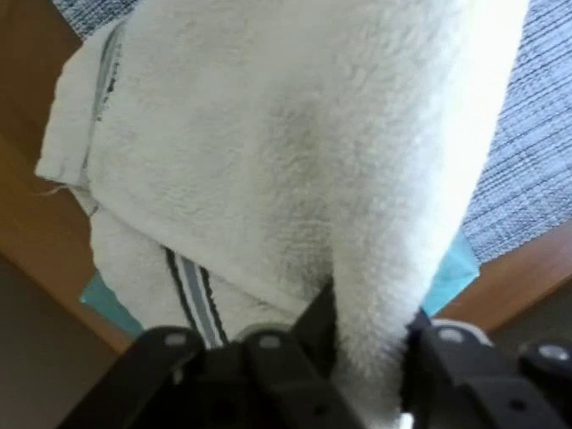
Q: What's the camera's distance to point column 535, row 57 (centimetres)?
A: 33 cm
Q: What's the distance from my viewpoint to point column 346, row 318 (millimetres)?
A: 138 mm
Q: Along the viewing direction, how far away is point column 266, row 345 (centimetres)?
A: 12 cm
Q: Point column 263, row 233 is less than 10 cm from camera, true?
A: nope
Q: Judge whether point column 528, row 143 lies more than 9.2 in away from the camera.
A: yep
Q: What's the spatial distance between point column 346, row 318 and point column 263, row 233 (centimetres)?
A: 5 cm
